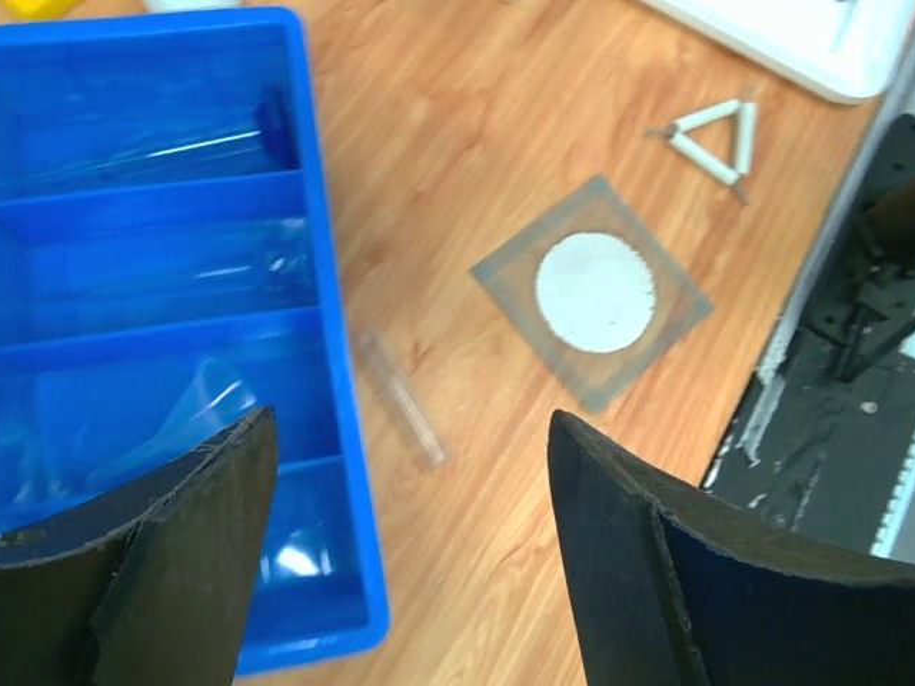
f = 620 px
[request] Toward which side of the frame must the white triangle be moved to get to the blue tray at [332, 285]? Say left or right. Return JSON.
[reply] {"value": "left"}
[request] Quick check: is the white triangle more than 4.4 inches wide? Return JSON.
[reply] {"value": false}
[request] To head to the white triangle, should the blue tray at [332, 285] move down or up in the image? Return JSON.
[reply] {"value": "up"}
